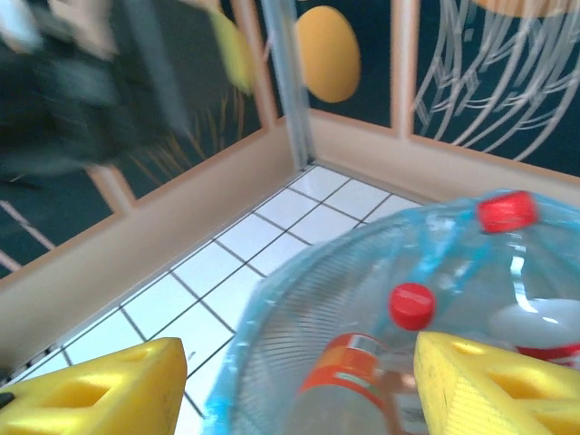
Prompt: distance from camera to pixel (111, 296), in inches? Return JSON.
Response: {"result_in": 27}

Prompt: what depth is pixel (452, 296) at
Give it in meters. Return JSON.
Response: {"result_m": 0.25}

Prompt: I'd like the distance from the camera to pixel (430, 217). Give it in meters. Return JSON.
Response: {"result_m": 0.24}

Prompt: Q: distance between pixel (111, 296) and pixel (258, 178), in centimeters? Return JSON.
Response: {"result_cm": 39}

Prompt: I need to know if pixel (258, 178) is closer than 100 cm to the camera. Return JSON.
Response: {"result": true}

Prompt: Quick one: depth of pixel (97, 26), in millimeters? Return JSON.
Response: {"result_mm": 133}

